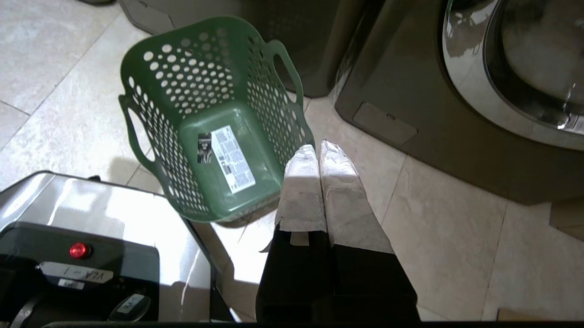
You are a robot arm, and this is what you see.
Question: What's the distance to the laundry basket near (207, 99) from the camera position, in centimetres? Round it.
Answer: About 84 cm from the camera.

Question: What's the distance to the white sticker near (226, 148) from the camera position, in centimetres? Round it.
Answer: About 86 cm from the camera.

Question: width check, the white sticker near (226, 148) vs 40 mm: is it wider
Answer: Yes.

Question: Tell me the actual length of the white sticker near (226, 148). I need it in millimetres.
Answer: Maybe 198 mm.

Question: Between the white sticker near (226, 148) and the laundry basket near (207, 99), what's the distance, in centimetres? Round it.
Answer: My estimate is 15 cm.

